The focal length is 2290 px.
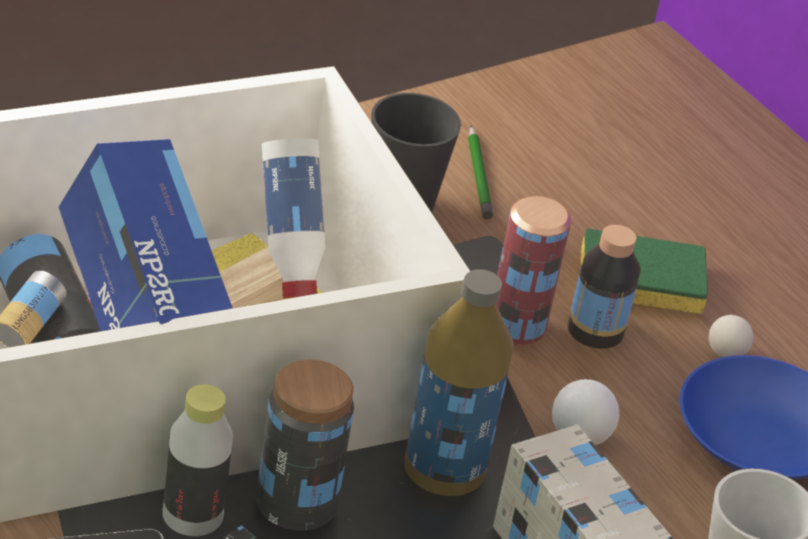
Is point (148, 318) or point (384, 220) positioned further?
point (384, 220)

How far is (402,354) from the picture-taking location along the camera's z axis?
1858 mm

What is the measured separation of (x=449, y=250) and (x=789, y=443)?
1.196 feet

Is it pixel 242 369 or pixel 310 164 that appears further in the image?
pixel 310 164

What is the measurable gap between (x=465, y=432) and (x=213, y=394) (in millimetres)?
216

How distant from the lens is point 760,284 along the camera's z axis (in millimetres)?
2160

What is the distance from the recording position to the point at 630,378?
2.030m

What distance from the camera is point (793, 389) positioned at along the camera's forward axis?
2020 mm

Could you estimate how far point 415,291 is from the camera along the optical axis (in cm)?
181.7

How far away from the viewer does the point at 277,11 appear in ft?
12.058

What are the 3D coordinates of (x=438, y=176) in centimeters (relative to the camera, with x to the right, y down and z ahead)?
(3.2, -8.6, 211.6)

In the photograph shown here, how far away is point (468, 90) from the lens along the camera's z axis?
234.3cm

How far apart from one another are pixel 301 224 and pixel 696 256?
1.356 ft

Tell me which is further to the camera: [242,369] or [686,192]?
[686,192]

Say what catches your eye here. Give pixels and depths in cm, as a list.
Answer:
- bottle [294, 212]: 193.8 cm
- battery [30, 309]: 186.0 cm

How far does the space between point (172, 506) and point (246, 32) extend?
6.248ft

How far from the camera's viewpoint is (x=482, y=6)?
377.0 cm

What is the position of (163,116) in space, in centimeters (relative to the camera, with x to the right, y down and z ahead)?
(-20.7, -13.2, 197.7)
